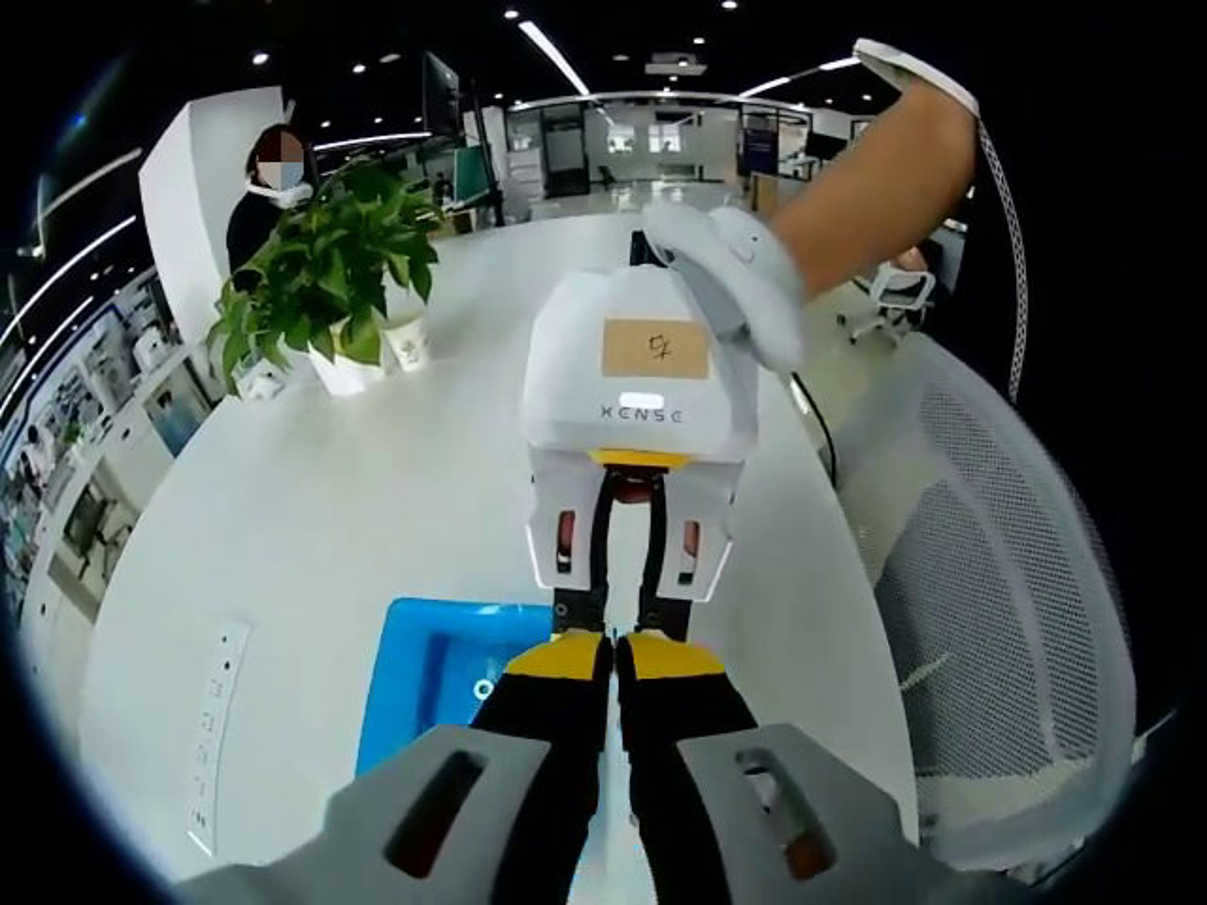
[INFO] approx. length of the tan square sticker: 1.0 in
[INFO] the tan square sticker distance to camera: 3.7 in
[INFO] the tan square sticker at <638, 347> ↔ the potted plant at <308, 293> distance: 20.7 in
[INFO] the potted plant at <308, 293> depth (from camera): 14.8 in
